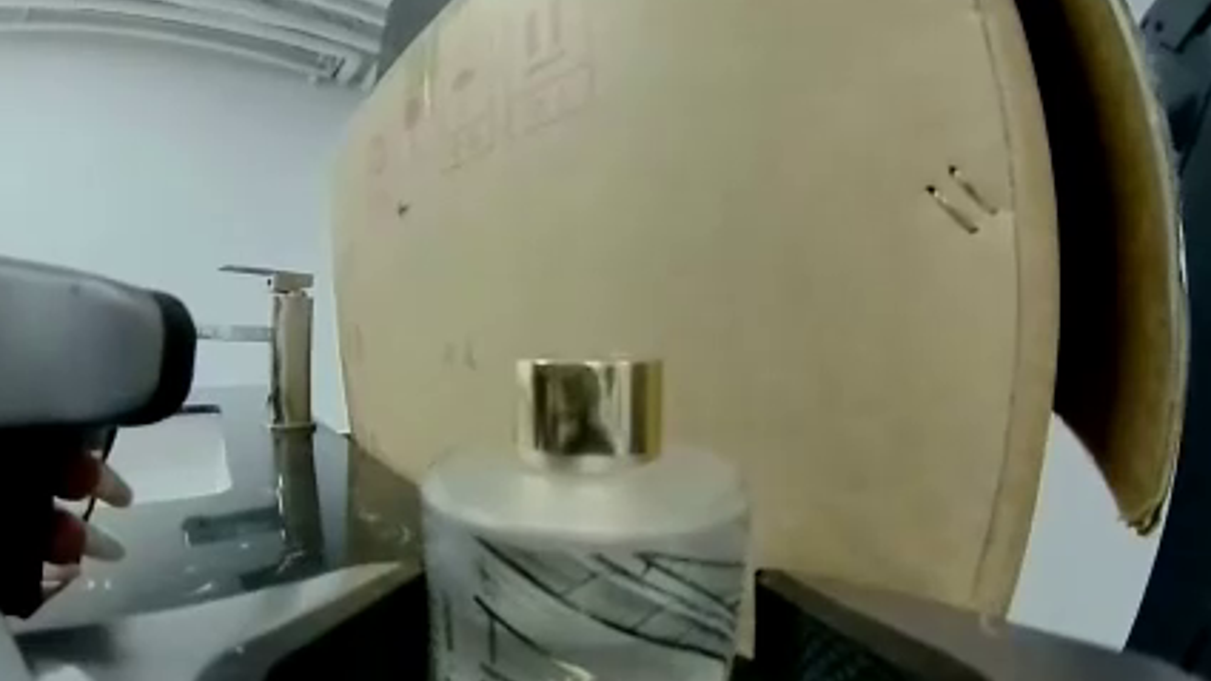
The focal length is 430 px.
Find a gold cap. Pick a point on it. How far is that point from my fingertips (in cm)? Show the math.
Where the fingertips would meet: at (559, 564), depth: about 10.7 cm
Gold cap: at (579, 406), depth: about 6.6 cm
Forward = object depth - fingertip depth = 6.6 - 10.7 = -4.1 cm
Right of the fingertips: about 0.6 cm
Down from the fingertips: about -4.6 cm
Distance = sqrt(forward^2 + right^2 + down^2) = sqrt((-4.1)^2 + 0.6^2 + (-4.6)^2) = 6.2 cm
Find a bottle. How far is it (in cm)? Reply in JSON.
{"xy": [585, 557], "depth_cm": 5.3}
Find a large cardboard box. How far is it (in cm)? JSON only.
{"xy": [730, 123], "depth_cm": 11.7}
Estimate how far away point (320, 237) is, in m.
2.19
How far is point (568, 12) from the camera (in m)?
0.15
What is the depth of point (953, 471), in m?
0.09
